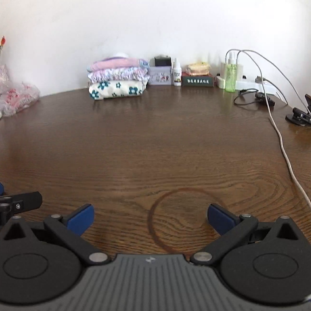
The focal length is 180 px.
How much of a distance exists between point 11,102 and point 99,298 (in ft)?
2.75

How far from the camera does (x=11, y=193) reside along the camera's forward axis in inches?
7.44

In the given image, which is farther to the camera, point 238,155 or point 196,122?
point 196,122

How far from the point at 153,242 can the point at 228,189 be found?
0.328 feet

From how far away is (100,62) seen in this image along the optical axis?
1.401ft

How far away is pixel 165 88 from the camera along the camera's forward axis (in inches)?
21.29

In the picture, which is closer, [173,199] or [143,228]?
[143,228]

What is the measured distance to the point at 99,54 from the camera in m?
0.61

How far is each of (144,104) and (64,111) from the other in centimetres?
22.9

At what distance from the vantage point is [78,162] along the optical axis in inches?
9.47

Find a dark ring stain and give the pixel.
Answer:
(182, 220)

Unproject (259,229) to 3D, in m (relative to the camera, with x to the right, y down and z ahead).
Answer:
(0.054, 0.037, 0.075)

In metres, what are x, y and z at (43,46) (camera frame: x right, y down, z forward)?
(-0.503, -0.502, 0.576)

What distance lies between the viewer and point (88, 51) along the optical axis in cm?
60.0

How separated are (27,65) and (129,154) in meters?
0.83

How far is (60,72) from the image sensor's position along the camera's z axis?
25.66 inches

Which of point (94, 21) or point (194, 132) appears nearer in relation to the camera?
point (194, 132)

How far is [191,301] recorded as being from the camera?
3.5 cm
